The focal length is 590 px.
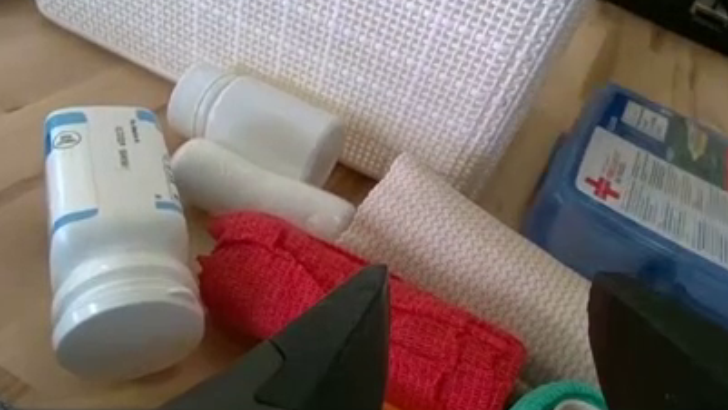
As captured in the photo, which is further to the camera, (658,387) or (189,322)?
(189,322)

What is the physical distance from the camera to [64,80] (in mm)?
327

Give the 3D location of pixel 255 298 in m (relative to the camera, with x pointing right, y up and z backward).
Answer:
(-0.036, -0.032, -0.209)

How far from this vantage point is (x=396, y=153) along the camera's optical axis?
303mm

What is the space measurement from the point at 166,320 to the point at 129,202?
37 mm

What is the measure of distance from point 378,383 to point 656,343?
43mm

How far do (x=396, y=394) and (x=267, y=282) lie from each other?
0.193 ft

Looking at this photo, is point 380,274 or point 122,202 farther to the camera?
point 122,202

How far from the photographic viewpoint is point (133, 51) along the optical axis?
34.3 cm

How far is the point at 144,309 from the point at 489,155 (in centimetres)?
17.0

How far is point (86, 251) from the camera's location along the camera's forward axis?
17.7cm

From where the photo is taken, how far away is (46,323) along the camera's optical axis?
22.1cm

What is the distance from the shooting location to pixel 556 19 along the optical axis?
0.223 meters

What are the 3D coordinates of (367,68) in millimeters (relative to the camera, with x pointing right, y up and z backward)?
(2, 64, -277)

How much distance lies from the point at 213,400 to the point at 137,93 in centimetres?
30.1

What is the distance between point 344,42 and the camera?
274 mm

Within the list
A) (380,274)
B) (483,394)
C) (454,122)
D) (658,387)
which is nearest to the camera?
(658,387)

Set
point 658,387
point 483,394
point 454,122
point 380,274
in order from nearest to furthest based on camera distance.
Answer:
point 658,387 < point 380,274 < point 483,394 < point 454,122

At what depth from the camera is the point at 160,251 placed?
0.617 ft

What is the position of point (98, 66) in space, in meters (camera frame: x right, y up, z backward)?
(-0.145, 0.077, -0.343)

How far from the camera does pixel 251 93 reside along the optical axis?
274 millimetres

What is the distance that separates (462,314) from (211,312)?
0.091 meters

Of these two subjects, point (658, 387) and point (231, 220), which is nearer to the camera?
point (658, 387)
